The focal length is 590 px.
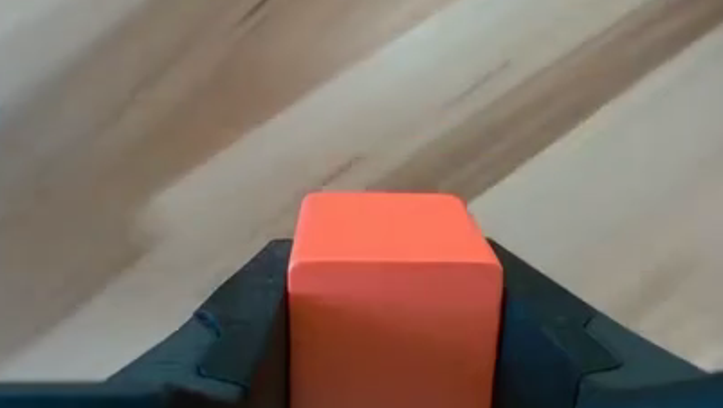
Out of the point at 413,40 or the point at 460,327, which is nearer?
the point at 460,327

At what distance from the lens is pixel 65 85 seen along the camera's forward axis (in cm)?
11.6

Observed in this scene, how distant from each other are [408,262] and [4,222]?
88 mm

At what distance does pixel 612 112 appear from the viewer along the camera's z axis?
0.154 meters

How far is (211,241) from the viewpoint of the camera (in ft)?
0.427

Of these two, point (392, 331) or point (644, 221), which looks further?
point (644, 221)

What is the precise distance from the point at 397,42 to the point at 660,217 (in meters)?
0.089

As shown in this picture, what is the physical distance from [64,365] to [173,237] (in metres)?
0.037

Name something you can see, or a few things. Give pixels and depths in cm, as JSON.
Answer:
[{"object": "orange-red cube", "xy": [390, 311], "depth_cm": 8.3}]

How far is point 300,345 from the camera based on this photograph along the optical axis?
0.274 feet

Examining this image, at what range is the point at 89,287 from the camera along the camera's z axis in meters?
0.124

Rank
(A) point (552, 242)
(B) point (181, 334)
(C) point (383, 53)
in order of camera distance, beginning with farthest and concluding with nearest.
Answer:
1. (A) point (552, 242)
2. (C) point (383, 53)
3. (B) point (181, 334)

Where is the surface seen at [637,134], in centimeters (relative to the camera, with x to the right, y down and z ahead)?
(7.3, -1.9, 15.8)

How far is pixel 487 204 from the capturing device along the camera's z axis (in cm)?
14.8

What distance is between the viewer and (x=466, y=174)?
145mm

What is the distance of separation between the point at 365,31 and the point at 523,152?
5.1 centimetres

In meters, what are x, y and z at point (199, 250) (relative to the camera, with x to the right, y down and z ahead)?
(-0.036, 0.010, 0.130)

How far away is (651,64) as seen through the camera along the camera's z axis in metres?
0.155
